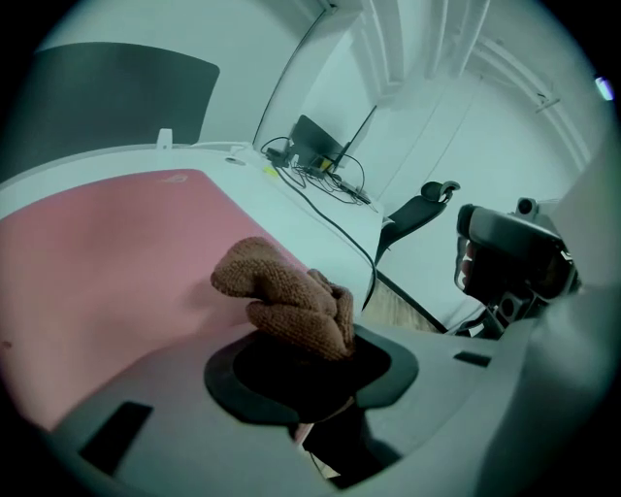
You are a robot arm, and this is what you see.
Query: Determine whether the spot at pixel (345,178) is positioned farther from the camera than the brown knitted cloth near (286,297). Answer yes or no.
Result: Yes.
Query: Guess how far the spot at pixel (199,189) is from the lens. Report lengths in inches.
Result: Looks like 7.9 in.
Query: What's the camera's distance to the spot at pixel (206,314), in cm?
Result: The camera is 9.4 cm from the spot at pixel (206,314).
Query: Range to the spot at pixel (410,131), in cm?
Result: 108.3 cm or so.
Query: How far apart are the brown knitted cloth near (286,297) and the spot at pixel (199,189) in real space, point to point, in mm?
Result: Straight line: 250 mm.
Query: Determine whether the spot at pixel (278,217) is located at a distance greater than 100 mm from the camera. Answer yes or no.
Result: Yes.
